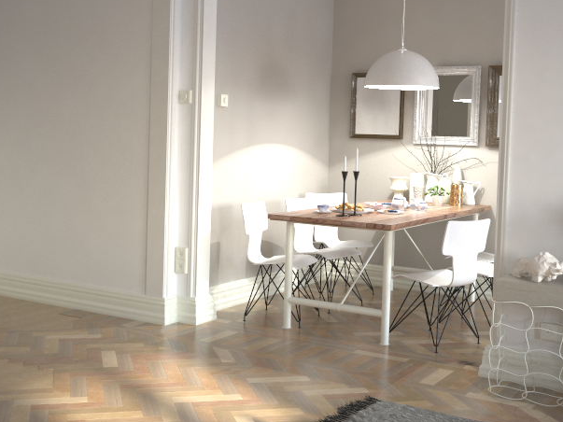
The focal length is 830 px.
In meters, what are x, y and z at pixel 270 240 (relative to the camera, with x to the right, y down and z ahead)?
(-0.09, 0.23, 6.53)

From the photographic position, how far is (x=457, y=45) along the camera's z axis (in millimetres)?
6630

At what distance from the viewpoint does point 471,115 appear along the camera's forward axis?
6582 millimetres

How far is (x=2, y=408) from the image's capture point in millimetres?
3721

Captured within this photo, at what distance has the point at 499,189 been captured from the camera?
440cm

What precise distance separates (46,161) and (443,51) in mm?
3239

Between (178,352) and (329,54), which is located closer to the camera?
(178,352)

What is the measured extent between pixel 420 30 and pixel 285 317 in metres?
2.80

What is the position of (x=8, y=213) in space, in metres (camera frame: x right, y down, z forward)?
(-2.03, 0.02, 6.14)

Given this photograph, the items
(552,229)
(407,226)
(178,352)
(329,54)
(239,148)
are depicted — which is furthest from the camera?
(329,54)

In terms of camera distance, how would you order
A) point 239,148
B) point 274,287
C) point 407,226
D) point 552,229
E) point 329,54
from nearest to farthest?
point 552,229 < point 407,226 < point 239,148 < point 274,287 < point 329,54

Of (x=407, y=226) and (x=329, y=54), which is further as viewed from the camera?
(x=329, y=54)

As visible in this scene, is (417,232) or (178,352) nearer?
(178,352)

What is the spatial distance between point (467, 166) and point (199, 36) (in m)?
2.54

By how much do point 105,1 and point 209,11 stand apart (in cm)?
75

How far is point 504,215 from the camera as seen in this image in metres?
4.38

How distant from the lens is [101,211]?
5668mm

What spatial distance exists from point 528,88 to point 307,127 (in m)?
2.85

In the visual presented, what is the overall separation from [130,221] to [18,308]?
103 centimetres

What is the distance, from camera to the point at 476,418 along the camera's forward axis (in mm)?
3804

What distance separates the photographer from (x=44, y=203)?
19.5 feet

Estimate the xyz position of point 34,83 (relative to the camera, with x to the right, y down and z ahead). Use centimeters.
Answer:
(-179, -92, 593)

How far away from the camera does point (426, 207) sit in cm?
587
